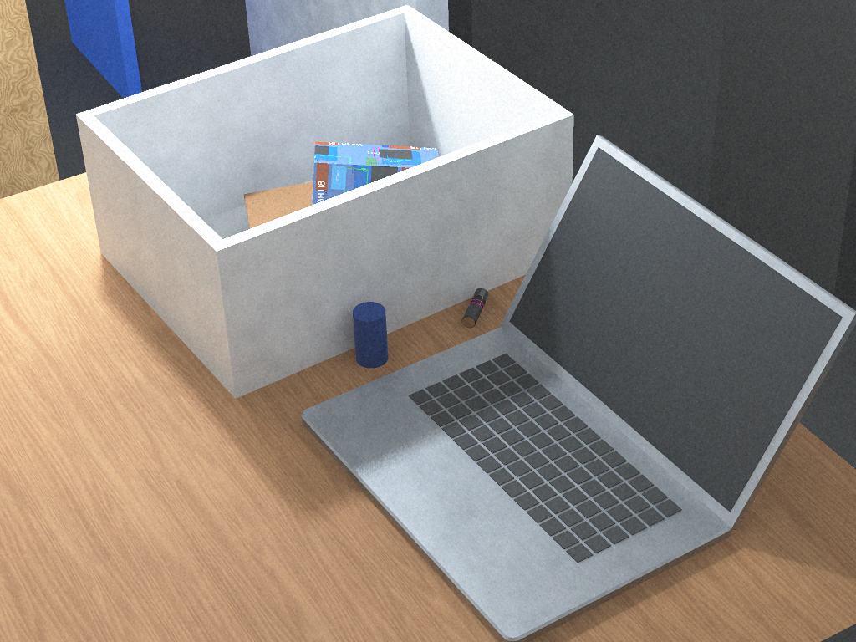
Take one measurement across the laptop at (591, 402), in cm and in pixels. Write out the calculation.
True span ≈ 39.1 cm
Opposite edges: (425, 558), (760, 245)
Span in pixels = √((760 − 425)² + (558 − 245)²) = 458 px
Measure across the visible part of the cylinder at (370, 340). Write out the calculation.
True span ≈ 6.5 cm
Opposite edges: (368, 302), (372, 367)
Span in pixels = √((372 − 368)² + (367 − 302)²) = 65 px
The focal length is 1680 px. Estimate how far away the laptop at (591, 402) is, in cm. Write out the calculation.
Depth = focal length × true span ÷ span in pixels = 1680 × 39.1 ÷ 458 = 143.4 cm
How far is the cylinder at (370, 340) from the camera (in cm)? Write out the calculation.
Depth = focal length × true span ÷ span in pixels = 1680 × 6.5 ÷ 65 = 168.0 cm
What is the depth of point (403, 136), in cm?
194.1
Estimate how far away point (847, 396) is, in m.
2.983
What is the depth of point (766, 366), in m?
1.416
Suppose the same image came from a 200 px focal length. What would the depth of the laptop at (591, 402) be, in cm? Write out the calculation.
Depth = focal length × true span ÷ span in pixels = 200 × 39.1 ÷ 458 = 17.1 cm
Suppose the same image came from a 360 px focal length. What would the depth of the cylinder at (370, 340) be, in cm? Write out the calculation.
Depth = focal length × true span ÷ span in pixels = 360 × 6.5 ÷ 65 = 36.0 cm
